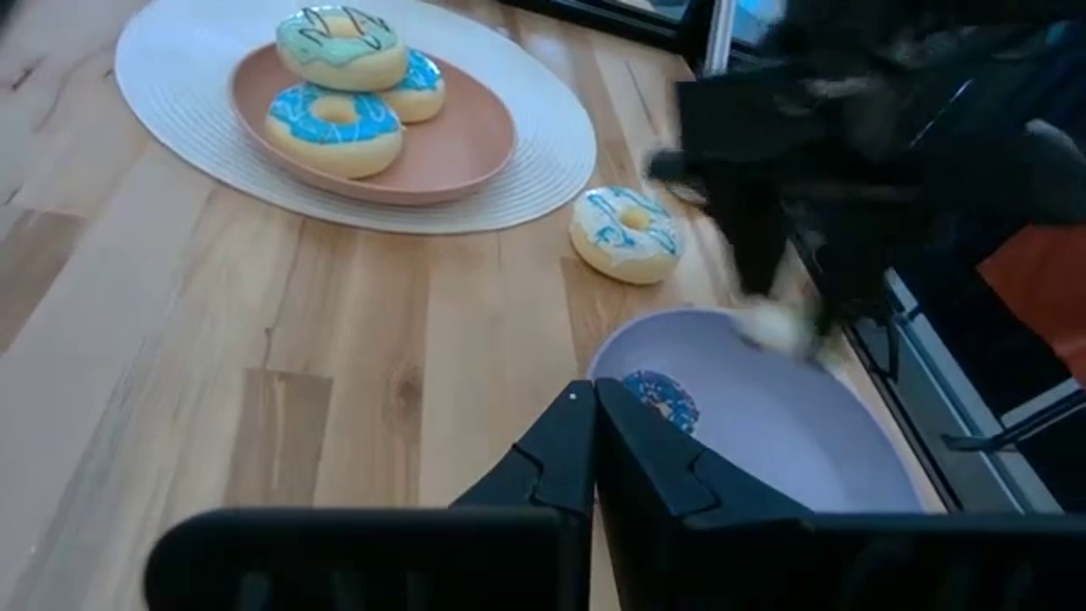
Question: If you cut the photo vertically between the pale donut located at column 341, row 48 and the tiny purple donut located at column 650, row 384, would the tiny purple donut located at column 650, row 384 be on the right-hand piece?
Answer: yes

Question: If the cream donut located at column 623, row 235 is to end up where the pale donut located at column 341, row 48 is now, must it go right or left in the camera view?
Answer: left

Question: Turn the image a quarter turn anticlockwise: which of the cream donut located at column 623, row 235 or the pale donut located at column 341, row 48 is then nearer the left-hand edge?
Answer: the pale donut

